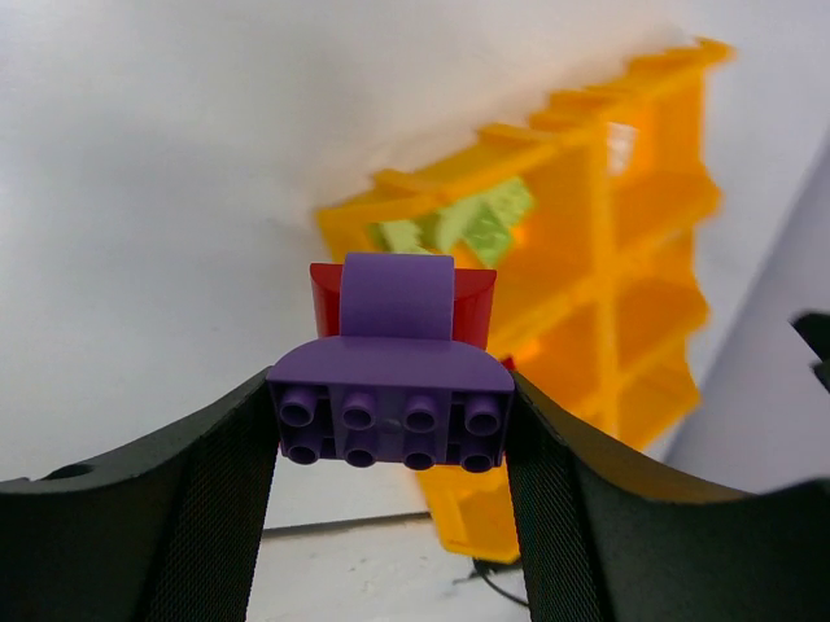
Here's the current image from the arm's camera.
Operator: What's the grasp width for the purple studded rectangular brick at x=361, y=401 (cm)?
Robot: Roughly 3.2 centimetres
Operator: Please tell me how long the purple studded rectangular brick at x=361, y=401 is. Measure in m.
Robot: Roughly 0.058 metres
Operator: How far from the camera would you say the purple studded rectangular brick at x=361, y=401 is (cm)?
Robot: Roughly 11.8 centimetres
